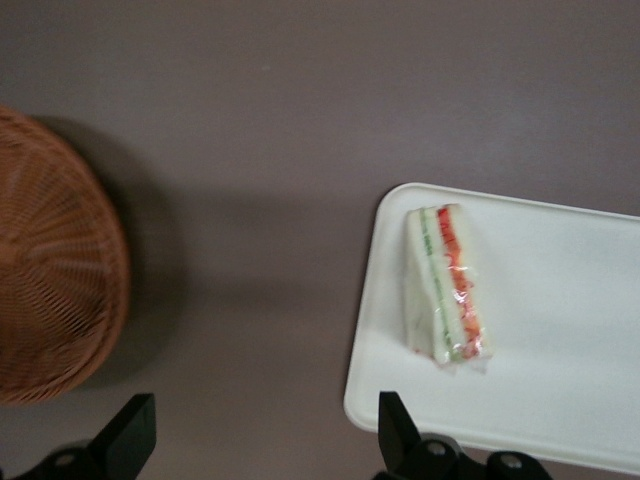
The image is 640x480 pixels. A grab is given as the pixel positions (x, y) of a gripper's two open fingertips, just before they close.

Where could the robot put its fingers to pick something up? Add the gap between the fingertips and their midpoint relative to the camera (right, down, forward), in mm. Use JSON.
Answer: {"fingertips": [[400, 321], [502, 296]], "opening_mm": 86, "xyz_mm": [107, 53, 322]}

